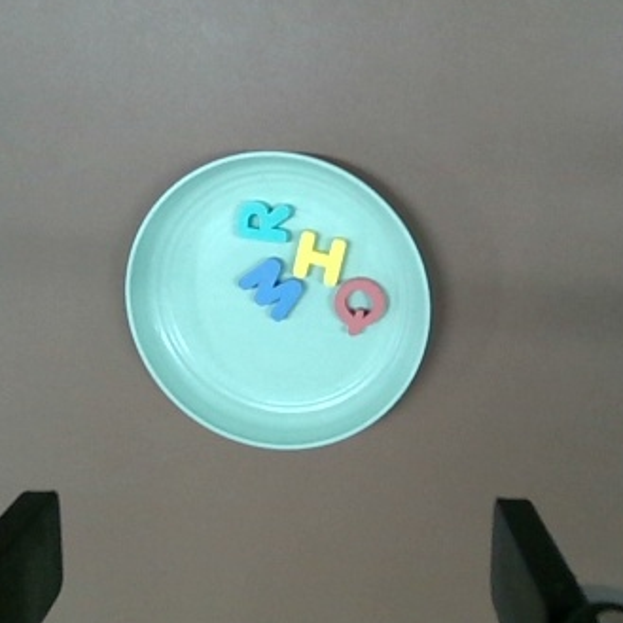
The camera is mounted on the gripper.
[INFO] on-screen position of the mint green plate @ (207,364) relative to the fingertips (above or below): above
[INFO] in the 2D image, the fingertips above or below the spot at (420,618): above
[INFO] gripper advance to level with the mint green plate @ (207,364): 341mm
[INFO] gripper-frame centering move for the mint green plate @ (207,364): 71mm left, 41mm down
